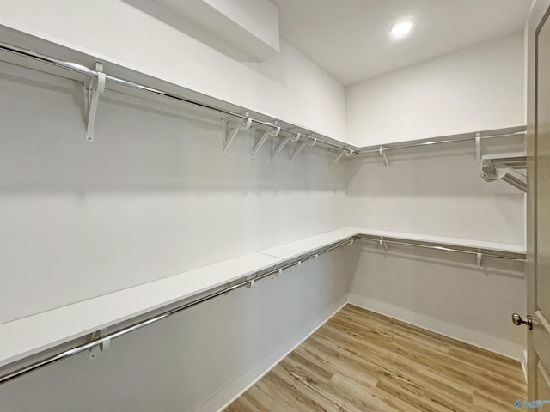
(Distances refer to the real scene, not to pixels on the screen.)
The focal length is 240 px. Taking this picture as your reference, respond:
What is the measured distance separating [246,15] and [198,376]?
223 centimetres

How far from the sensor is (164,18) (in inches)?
49.1

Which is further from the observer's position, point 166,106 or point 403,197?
point 403,197

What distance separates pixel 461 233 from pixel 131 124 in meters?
2.73

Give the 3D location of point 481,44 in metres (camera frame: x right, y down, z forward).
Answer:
(1.80, -1.41, 2.05)

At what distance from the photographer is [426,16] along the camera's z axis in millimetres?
1739

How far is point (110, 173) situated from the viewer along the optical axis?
108 cm

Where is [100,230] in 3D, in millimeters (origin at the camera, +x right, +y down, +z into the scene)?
(-780, 109, 1051)

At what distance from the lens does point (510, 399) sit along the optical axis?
1.61 m

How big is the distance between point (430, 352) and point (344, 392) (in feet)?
3.21

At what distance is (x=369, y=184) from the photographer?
2746 millimetres

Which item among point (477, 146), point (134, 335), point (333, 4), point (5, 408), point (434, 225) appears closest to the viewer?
point (5, 408)

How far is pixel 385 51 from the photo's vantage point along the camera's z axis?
2172 mm

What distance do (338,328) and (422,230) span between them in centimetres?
133

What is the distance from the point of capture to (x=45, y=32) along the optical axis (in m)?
0.91

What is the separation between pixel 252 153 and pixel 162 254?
906 millimetres

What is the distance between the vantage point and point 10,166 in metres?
0.85

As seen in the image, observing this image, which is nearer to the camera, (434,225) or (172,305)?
(172,305)

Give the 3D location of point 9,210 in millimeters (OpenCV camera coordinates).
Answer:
(-958, 17, 848)

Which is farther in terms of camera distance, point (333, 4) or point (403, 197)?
point (403, 197)

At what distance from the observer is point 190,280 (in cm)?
124

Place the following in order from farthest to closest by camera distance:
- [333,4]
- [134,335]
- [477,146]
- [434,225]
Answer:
1. [434,225]
2. [477,146]
3. [333,4]
4. [134,335]

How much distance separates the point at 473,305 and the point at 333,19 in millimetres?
2751
